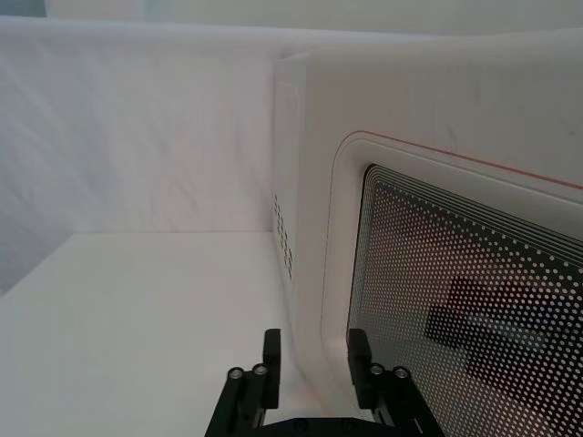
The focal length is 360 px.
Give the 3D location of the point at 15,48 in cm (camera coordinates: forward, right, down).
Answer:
(43.3, -33.7, -20.5)

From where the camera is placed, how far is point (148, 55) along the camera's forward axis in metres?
0.45

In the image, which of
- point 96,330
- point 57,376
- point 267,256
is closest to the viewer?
point 57,376

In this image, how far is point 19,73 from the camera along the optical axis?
443 mm

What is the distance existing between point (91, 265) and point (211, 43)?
12.55 inches

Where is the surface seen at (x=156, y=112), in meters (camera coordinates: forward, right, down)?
(0.483, -0.186, -0.142)

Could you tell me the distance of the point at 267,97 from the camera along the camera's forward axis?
0.49 metres

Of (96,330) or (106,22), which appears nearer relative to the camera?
(96,330)

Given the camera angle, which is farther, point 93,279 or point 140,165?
point 140,165

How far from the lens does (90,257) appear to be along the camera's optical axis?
1.531ft

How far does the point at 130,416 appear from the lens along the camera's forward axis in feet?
0.86

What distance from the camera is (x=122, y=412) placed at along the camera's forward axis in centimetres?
26.4

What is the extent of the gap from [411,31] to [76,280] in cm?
61.9

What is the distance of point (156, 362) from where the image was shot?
1.016ft

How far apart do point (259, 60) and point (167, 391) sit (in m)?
0.40

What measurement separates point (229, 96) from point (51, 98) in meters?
0.23

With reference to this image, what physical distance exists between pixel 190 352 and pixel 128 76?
13.96 inches

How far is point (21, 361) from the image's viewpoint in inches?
11.90

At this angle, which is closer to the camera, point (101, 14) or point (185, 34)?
point (185, 34)

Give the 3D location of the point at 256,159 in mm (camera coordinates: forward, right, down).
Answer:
(525, -55, -85)

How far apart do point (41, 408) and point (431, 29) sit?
0.71m

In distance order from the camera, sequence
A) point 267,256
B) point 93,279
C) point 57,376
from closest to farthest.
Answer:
point 57,376 < point 93,279 < point 267,256

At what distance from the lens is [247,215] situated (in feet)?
1.83
